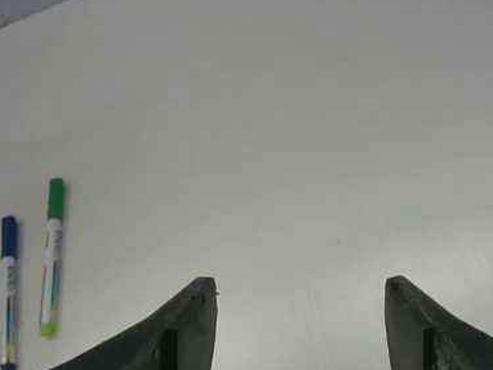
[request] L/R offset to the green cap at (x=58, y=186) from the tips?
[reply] left: 8.4 inches
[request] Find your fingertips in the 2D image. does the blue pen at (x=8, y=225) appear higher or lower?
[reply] higher
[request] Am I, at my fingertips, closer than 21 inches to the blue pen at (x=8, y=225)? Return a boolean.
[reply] true
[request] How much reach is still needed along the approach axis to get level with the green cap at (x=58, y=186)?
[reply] around 9.2 inches
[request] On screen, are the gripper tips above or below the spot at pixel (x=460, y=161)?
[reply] below
